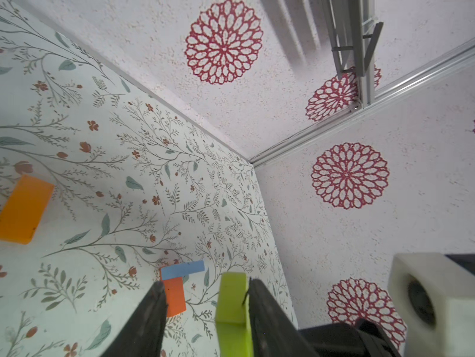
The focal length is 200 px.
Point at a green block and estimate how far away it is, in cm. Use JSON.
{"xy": [231, 317], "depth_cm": 8.5}
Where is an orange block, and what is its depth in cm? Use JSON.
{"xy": [15, 226], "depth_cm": 18.1}
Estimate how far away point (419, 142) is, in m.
0.573
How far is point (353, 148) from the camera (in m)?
0.663
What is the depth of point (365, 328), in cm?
15.0
